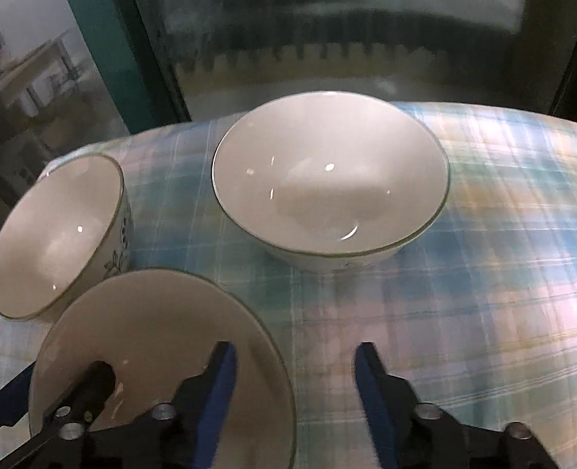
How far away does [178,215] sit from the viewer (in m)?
0.24

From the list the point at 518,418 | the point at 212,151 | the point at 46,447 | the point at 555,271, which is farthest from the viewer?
the point at 212,151

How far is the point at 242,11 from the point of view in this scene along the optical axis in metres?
0.36

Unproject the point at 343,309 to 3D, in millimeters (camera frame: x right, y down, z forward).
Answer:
(33, 44, 183)

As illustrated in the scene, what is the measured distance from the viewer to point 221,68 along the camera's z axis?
1.452 feet

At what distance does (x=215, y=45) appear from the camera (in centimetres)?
40.7

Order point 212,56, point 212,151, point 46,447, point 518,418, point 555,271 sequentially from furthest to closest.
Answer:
point 212,56, point 212,151, point 555,271, point 518,418, point 46,447

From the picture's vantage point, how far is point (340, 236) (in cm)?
20.6

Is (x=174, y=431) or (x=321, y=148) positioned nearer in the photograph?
(x=174, y=431)

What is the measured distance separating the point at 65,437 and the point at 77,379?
0.07 m

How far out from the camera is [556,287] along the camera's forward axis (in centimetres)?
17.3

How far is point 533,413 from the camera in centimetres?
12.9

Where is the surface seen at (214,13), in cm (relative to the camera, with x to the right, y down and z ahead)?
(-10.4, -31.5, 36.3)

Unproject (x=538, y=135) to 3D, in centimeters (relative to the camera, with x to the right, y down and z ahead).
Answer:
(27.0, -11.8, 25.8)

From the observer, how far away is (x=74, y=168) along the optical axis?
19.0cm

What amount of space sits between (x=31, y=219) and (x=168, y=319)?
161 mm

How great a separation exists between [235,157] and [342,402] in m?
0.15

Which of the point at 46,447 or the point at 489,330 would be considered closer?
the point at 46,447

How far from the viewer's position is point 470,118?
270mm

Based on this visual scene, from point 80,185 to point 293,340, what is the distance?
18.3 cm

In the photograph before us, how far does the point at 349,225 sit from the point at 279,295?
0.06 m

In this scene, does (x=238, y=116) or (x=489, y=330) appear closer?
(x=489, y=330)

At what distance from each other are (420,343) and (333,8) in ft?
1.41
